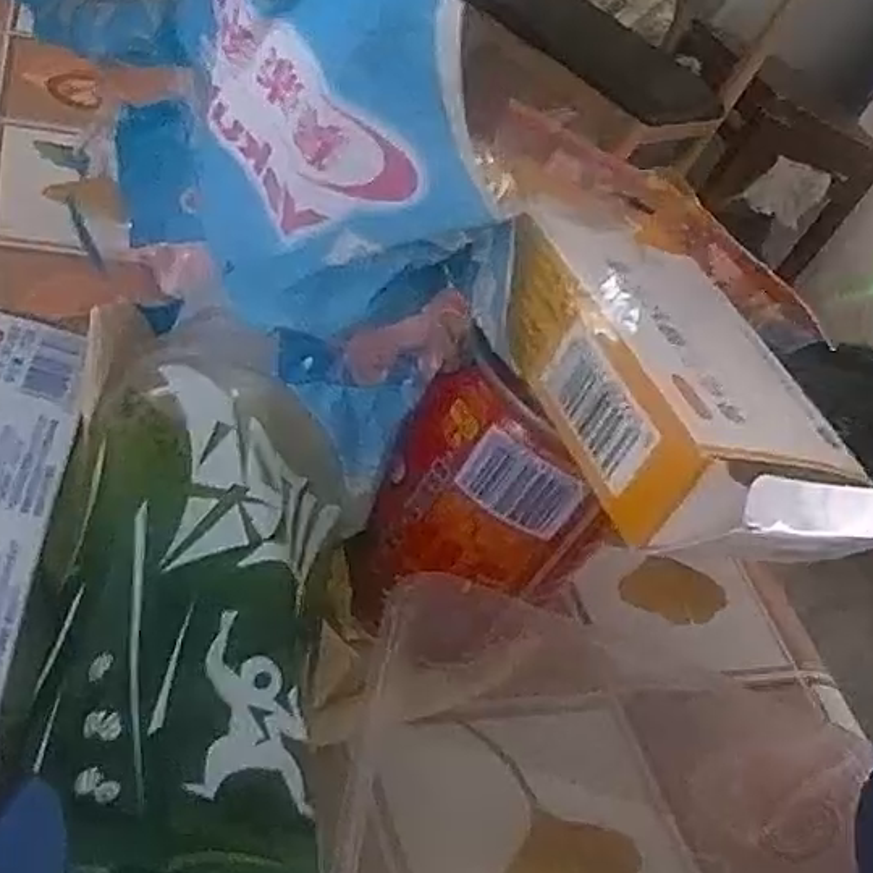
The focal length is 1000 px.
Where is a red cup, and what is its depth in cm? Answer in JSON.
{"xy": [492, 493], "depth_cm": 24.7}
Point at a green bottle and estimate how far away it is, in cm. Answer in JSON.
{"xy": [201, 639], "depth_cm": 18.2}
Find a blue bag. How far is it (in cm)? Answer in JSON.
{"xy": [282, 122], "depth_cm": 18.3}
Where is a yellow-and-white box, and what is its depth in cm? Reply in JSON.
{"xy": [670, 396], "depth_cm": 19.7}
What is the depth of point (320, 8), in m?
0.166
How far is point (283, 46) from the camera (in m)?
0.173
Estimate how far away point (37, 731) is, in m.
0.163
